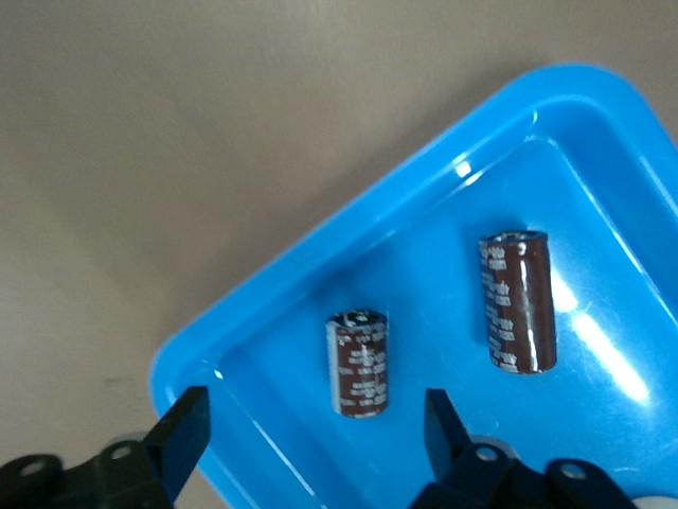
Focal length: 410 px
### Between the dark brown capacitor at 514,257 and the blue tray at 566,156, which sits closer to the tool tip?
the dark brown capacitor

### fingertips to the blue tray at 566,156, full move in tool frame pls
right by 0.114 m / up by 0.107 m / forward by 0.034 m

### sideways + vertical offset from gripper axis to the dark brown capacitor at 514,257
right by 0.083 m / up by 0.062 m

